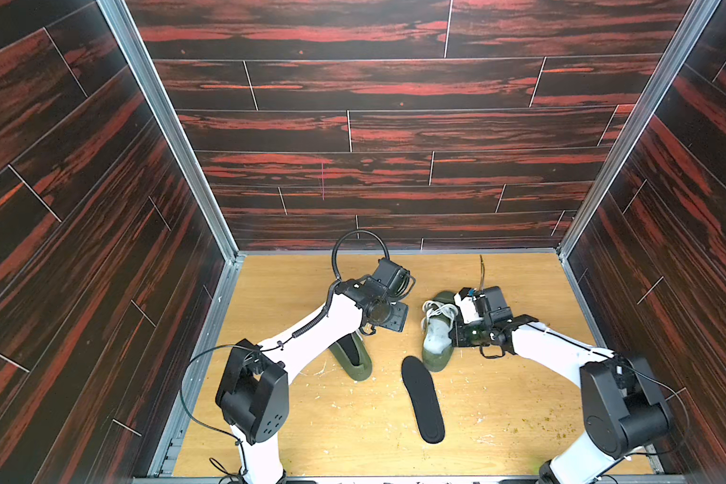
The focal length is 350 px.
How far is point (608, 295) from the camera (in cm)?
102.0
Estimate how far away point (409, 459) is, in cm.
81.0
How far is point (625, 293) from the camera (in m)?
0.95
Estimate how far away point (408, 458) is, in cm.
81.1
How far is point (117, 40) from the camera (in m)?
0.73
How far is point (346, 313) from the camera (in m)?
0.58
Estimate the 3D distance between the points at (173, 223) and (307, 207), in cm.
37.5
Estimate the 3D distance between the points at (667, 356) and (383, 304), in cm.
70.0
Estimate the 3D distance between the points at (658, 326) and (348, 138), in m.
0.90
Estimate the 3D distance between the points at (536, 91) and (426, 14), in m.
0.32
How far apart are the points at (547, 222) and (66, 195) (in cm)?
124.4
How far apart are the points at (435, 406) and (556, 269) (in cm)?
65.7
